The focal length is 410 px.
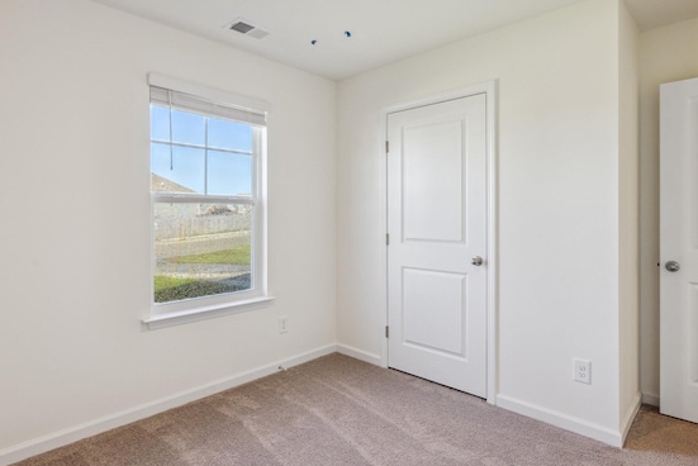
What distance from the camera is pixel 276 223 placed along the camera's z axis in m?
3.20

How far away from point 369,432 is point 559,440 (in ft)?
3.35

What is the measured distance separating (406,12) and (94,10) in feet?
5.77

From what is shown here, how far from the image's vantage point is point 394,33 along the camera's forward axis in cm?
266

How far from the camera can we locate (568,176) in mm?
2412

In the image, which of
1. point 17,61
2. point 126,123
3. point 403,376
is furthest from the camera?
point 403,376

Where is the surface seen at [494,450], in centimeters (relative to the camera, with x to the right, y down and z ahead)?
(75, 112, 221)

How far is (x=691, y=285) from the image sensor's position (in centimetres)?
250

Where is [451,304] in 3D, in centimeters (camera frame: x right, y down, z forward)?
(71, 50, 295)

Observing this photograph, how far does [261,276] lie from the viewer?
10.4 feet

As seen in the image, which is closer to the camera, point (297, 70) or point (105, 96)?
point (105, 96)

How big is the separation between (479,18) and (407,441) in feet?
8.12

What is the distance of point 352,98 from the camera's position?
138 inches

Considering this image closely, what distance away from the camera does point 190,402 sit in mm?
2673

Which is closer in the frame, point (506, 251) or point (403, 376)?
point (506, 251)

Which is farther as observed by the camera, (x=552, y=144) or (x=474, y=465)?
(x=552, y=144)

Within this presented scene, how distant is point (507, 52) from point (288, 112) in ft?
5.31

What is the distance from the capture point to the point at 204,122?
2750 millimetres

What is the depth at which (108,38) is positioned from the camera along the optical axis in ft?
7.38

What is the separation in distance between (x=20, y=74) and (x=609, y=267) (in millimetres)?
3222

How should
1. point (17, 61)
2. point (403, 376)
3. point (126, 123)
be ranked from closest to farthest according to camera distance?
point (17, 61) < point (126, 123) < point (403, 376)

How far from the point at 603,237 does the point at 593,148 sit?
0.49 m

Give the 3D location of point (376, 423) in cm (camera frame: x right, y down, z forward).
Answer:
(16, 111, 245)
